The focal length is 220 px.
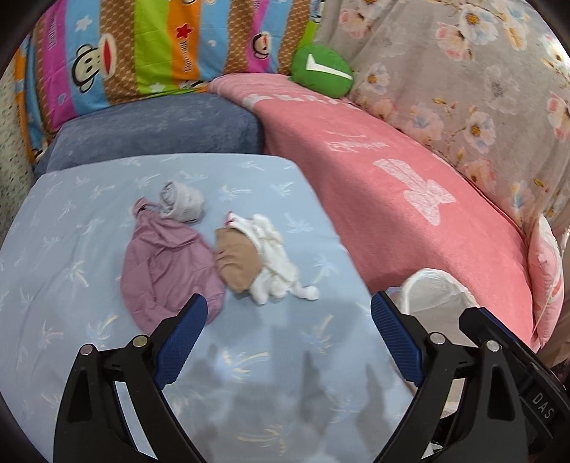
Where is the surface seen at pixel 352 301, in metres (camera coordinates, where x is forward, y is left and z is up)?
(0.269, -0.089, -0.092)

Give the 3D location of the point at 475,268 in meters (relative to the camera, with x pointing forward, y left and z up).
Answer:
(0.329, -0.397, -0.076)

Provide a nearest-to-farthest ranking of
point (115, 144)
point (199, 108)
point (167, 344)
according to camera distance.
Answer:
point (167, 344) → point (115, 144) → point (199, 108)

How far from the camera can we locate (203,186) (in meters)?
0.351

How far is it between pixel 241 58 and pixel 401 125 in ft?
2.709

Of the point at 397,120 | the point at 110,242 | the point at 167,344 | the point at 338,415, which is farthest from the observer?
the point at 397,120

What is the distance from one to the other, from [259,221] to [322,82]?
1.033 meters

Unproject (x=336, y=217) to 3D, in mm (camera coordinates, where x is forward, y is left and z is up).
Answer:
(523, -123, 34)

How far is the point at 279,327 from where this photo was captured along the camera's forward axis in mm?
226

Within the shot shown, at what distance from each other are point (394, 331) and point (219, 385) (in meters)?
0.174

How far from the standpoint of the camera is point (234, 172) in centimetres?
39.7

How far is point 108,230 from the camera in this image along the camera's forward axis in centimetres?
24.3

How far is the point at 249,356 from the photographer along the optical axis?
0.642 feet

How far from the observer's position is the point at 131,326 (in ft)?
0.581

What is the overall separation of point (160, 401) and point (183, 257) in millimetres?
225

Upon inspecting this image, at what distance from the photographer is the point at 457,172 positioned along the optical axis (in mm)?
754

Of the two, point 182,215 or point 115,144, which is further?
point 115,144

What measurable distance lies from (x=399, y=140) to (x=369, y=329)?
75.7 cm

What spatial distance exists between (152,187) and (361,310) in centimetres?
37.4

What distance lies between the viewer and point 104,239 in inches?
9.16

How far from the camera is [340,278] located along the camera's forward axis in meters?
0.292

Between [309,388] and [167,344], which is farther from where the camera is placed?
[309,388]

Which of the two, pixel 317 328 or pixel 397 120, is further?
pixel 397 120
